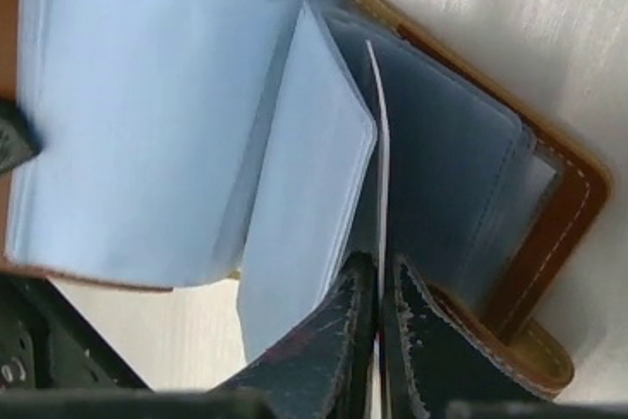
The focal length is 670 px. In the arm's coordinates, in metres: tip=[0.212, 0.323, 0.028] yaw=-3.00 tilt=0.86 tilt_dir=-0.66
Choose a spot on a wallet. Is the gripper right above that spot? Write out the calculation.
Wallet: pixel (241, 115)
Going straight down, the gripper lands at: (412, 250)
Error right in the image ≈ -0.046 m
Error up in the image ≈ 0.027 m
Image right, in the arm's axes = (cos(yaw), sin(yaw)) = (cos(-3.00), sin(-3.00)) = (-0.990, -0.141)
Image up, in the arm's axes = (-sin(yaw), cos(yaw)) = (0.141, -0.990)
Move = error right × image right + error up × image up = -0.046 × (-0.990, -0.141) + 0.027 × (0.141, -0.990) = (0.049, -0.020) m
New position = tip + move = (0.212, 0.323) + (0.049, -0.020) = (0.261, 0.303) m
Distance to move = √(0.049² + (-0.020)²) = 0.053 m
Lined up (within 0.02 m)? 0.053 ≥ 0.02, so no
